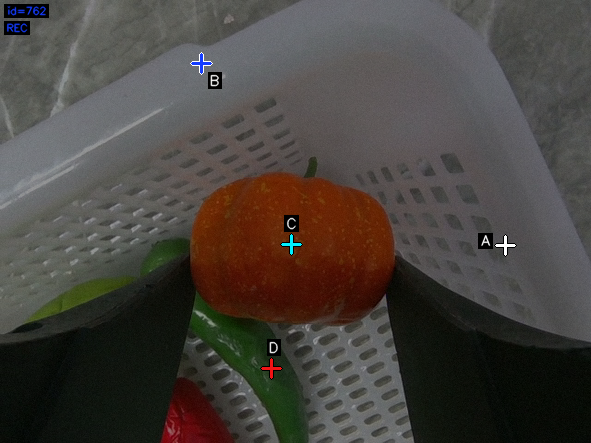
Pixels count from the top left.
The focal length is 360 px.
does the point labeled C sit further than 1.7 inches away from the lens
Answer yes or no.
yes
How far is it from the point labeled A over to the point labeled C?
about 2.4 inches
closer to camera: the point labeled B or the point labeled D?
the point labeled B
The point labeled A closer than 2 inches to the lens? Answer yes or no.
no
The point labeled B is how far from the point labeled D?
about 5.5 inches
